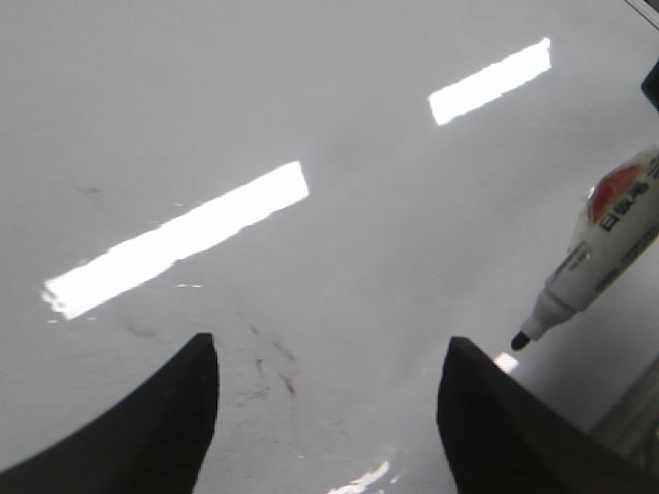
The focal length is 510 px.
Prompt: Depth-wise, point (532,317) or point (25,56): which comes first?
Response: point (532,317)

Prompt: please estimate depth for point (358,449)
Use inches.
Response: about 8.4 in

Prompt: how far away is point (438,410) from the camera in this shot
Use inches.
Response: about 4.5 in

Prompt: how far away is point (223,191) from the camera in this shot
Use inches.
Response: about 10.0 in

Prompt: How far does the camera sit from point (42,81) (inches)?
Response: about 10.1 in

